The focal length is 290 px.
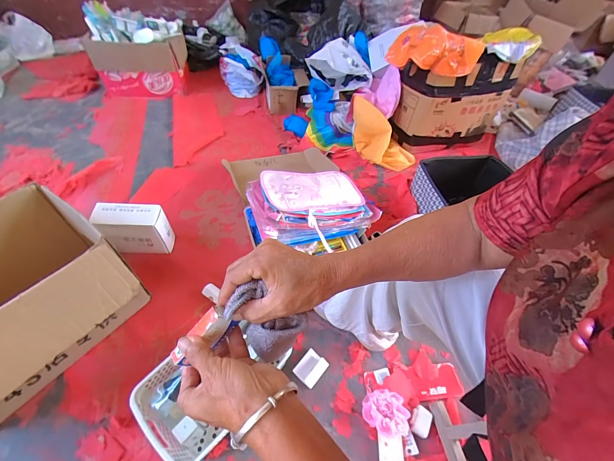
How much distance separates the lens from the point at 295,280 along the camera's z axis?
0.857ft

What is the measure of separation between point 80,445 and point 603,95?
2309 mm

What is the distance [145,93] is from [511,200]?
1.66 m

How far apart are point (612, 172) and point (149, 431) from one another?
717mm

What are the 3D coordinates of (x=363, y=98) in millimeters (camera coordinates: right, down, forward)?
(236, -545, 1184)

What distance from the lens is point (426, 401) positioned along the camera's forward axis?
0.66m

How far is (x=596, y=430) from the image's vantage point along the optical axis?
151 millimetres

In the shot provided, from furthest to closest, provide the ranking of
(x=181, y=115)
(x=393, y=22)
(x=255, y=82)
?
(x=393, y=22) → (x=255, y=82) → (x=181, y=115)

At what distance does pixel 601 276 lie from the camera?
17.4 centimetres

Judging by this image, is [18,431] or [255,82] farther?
[255,82]

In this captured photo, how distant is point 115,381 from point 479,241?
78.2cm

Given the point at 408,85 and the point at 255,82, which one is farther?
the point at 255,82

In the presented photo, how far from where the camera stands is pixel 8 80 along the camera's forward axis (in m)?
1.46

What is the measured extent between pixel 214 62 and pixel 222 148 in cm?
71.5

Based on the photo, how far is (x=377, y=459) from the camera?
1.948ft

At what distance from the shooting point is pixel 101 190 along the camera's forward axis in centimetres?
106.6

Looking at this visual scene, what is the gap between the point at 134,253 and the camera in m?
0.85

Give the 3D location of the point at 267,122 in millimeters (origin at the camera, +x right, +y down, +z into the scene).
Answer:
(-183, -503, 1327)

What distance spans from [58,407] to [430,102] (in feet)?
4.78

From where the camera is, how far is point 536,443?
183 millimetres

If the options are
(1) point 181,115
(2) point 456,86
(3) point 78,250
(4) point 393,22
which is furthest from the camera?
(4) point 393,22

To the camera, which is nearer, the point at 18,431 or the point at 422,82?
the point at 18,431

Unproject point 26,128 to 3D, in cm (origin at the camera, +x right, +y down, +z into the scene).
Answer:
(-116.3, -42.2, 118.6)
